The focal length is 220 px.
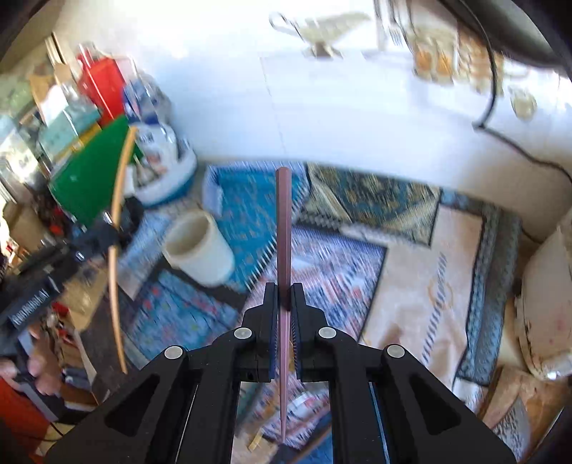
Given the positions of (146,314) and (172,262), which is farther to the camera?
(146,314)

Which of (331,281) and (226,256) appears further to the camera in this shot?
(226,256)

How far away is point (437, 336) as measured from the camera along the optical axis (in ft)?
0.730

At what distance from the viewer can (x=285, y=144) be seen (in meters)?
0.381

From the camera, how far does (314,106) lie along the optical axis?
29.0 cm

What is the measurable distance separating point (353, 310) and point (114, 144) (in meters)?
0.640

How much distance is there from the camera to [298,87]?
272 millimetres

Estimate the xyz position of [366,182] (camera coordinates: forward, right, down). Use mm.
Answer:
(341, 144, -90)

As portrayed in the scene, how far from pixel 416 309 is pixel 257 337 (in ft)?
0.903

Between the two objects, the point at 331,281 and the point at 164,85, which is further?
the point at 164,85

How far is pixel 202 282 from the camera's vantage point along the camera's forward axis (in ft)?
1.125

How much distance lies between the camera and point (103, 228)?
5.20 inches

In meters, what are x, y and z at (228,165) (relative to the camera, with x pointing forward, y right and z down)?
(0.465, -0.114, -0.157)

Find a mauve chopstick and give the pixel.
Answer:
[284,228]

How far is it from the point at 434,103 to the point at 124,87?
20.29 inches

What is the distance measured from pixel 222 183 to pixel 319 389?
45.2 cm

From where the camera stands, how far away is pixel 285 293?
11.5cm

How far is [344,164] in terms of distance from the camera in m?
0.355
